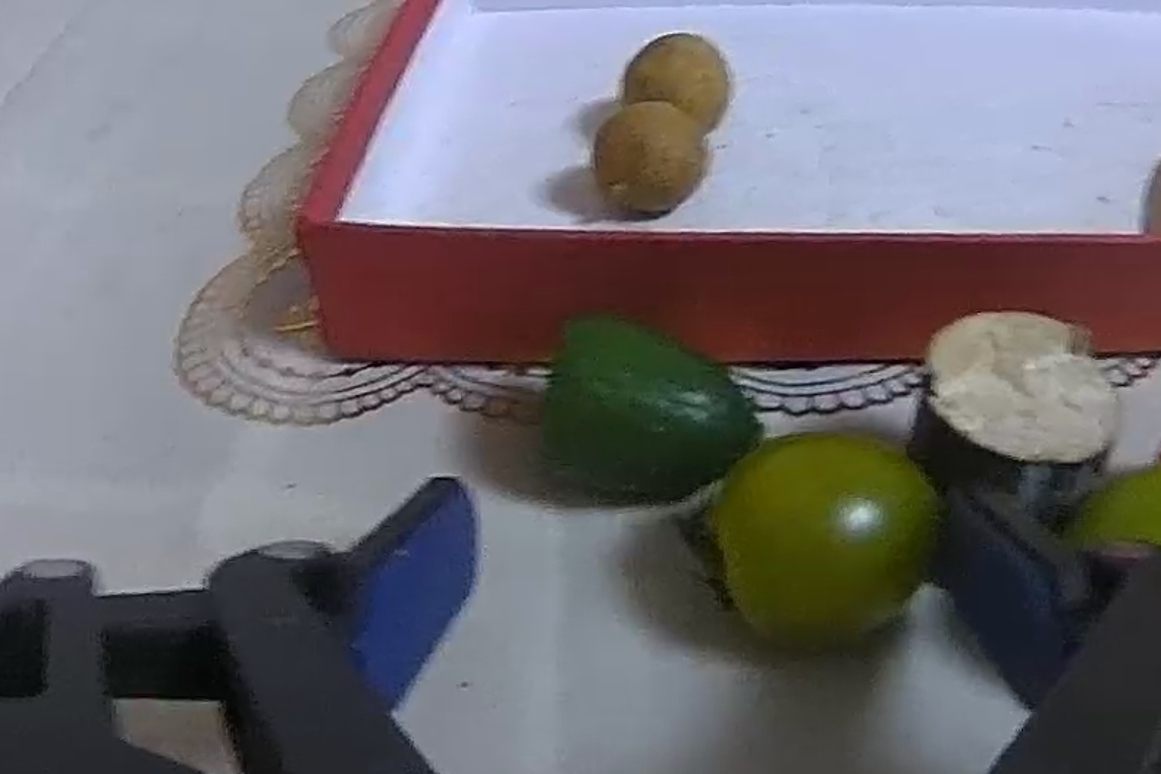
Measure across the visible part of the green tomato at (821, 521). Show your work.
Actual size ≈ 3.2 cm
Opposite edges: (821, 433), (821, 649)
Apparent size = 649 - 433 = 216 px
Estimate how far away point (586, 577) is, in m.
0.170
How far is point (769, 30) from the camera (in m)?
0.339
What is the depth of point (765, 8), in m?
0.353
